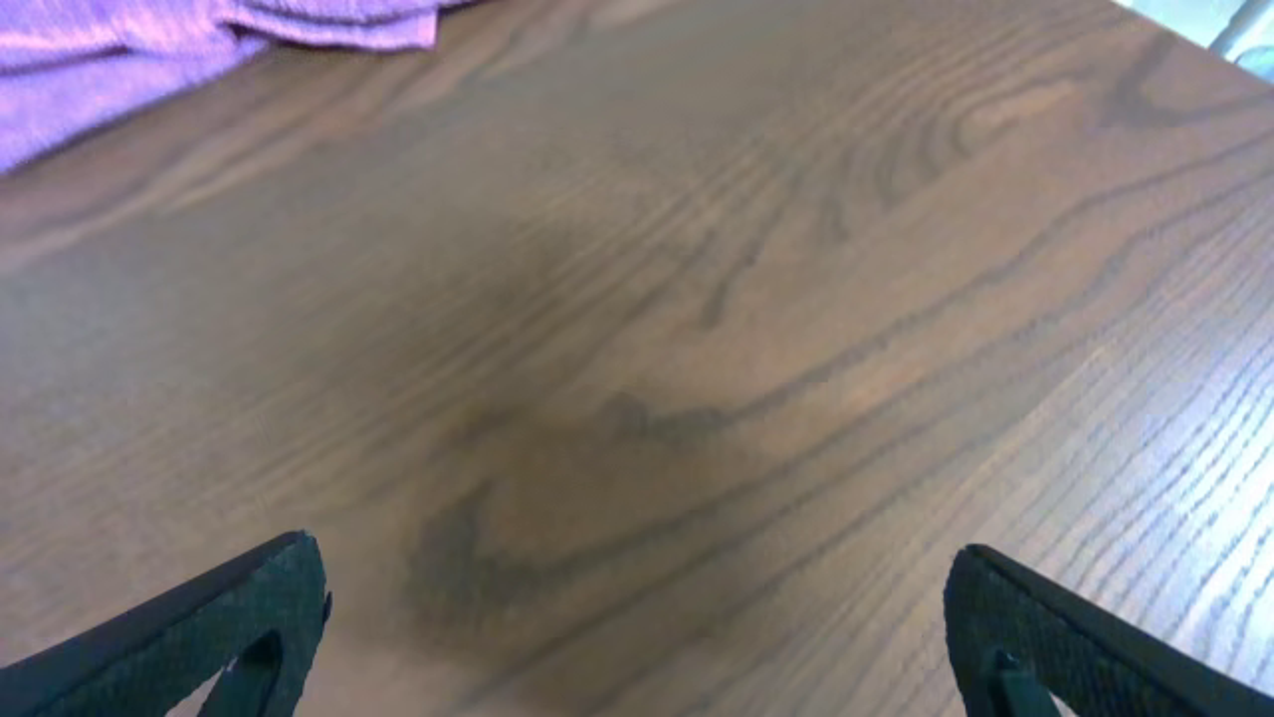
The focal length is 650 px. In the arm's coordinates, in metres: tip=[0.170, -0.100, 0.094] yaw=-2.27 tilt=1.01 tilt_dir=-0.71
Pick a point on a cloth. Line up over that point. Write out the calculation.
Cloth: pixel (100, 56)
Where the gripper would land: (624, 679)
Error right in the picture: about -0.234 m
Error up in the picture: about 0.240 m
Picture right, in the arm's axes = (cos(yaw), sin(yaw)) = (cos(-2.27), sin(-2.27)) = (-0.644, -0.765)
Picture up, in the arm's axes = (-sin(yaw), cos(yaw)) = (0.765, -0.644)
Move = error right * picture right + error up * picture up = -0.234 * (-0.644, -0.765) + 0.240 * (0.765, -0.644) = (0.334, 0.024) m
New position = tip + move = (0.170, -0.100) + (0.334, 0.024) = (0.504, -0.076) m
Distance to move = sqrt(0.334^2 + 0.024^2) = 0.335 m
Already lined up (within 0.02 m)? 0.335 >= 0.02, so no
